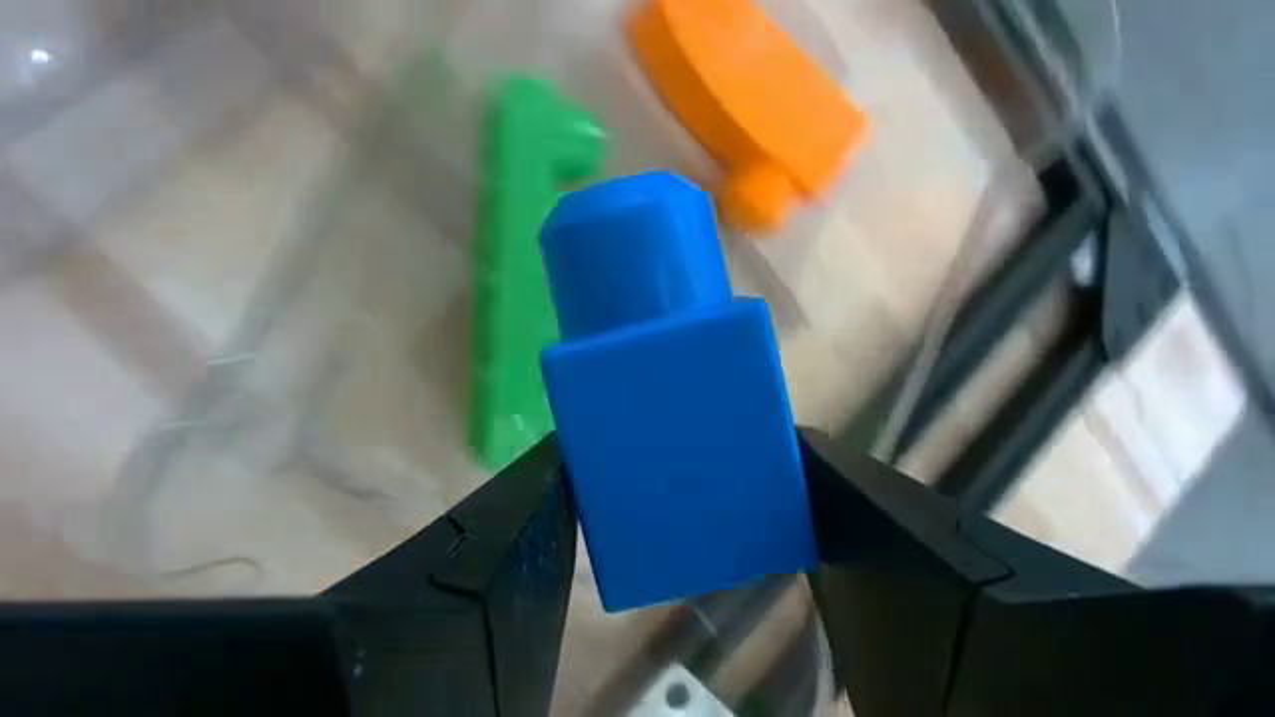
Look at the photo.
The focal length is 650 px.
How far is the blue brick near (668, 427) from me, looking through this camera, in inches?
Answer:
3.4 in.
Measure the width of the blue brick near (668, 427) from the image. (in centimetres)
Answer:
3.1 cm.
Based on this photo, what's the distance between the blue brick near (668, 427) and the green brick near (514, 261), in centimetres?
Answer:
13.3 cm.
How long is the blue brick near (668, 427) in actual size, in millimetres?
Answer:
60 mm.
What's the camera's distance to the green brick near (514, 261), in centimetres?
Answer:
20.6 cm.
